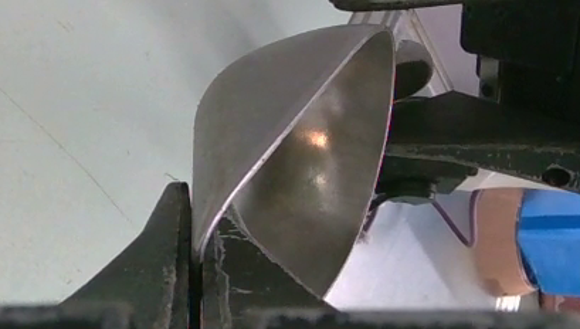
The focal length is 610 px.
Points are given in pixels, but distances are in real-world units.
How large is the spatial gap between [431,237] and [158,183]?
461 millimetres

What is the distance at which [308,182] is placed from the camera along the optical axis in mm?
209

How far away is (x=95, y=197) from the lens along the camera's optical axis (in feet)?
1.360

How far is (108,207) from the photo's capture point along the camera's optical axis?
423 millimetres

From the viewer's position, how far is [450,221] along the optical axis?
853 millimetres

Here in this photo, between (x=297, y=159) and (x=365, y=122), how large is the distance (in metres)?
0.027

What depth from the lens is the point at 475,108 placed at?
0.254 metres

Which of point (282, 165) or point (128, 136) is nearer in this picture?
point (282, 165)

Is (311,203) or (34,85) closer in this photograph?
(311,203)

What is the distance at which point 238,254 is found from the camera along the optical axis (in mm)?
98

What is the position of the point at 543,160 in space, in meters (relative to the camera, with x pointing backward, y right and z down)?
(-0.232, 0.089, -0.002)

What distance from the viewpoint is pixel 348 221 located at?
20.8cm

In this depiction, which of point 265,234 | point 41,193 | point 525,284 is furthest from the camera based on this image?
point 525,284

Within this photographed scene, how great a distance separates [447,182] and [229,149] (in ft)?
1.465

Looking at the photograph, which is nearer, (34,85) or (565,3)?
(565,3)

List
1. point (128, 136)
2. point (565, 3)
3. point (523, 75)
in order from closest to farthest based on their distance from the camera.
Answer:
1. point (565, 3)
2. point (523, 75)
3. point (128, 136)

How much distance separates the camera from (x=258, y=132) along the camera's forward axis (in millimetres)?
128

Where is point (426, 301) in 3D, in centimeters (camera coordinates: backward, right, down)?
(-79.2, 16.3, 16.7)

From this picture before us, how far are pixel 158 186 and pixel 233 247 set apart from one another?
1.216 ft

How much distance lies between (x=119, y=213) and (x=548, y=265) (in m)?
0.681

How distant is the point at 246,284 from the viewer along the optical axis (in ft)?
0.284

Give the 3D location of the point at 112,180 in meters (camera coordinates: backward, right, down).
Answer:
(-0.427, -0.128, 0.012)

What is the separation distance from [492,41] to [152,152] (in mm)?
279
